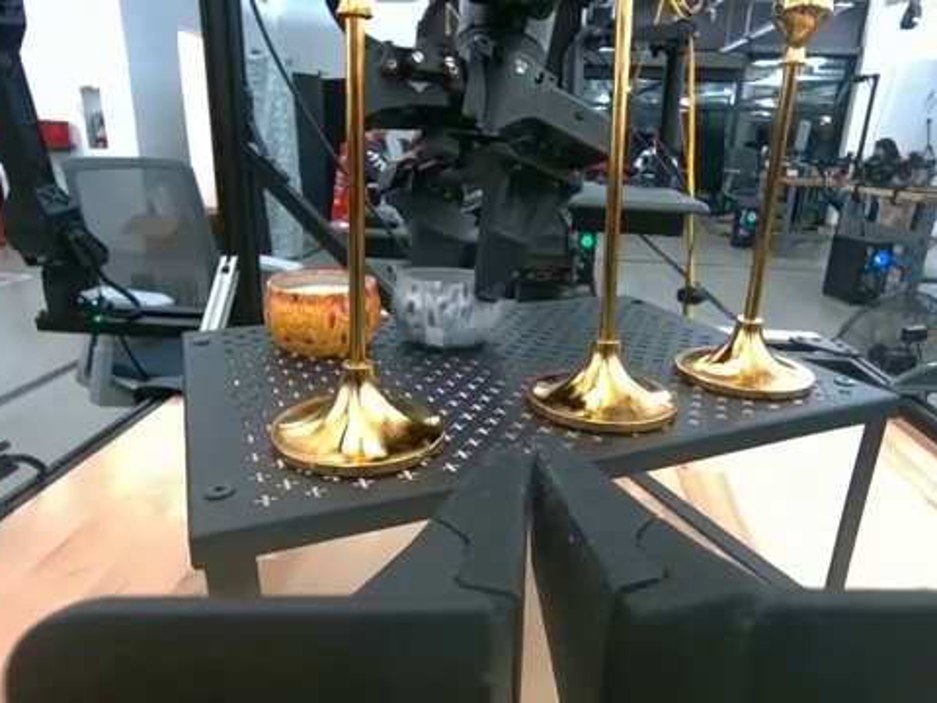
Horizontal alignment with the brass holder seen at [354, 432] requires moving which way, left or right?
left
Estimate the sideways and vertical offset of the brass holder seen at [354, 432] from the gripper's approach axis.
left by 5.2 centimeters, then down by 4.9 centimeters
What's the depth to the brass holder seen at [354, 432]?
about 22.7 centimeters
